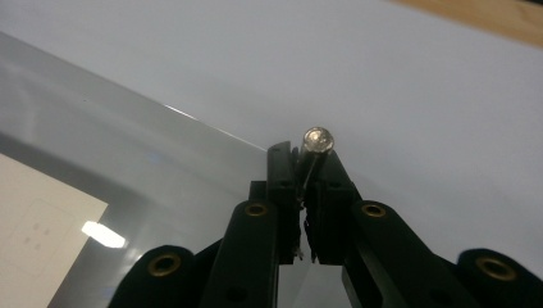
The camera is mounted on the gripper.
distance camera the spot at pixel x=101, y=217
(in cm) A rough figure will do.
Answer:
15
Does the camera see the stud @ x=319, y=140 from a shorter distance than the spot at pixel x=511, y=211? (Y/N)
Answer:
Y.
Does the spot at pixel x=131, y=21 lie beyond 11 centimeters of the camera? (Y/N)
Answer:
Y.
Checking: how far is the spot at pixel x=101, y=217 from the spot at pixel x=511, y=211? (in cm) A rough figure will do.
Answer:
23
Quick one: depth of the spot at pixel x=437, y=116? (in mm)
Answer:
183
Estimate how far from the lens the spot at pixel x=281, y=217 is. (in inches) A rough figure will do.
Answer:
3
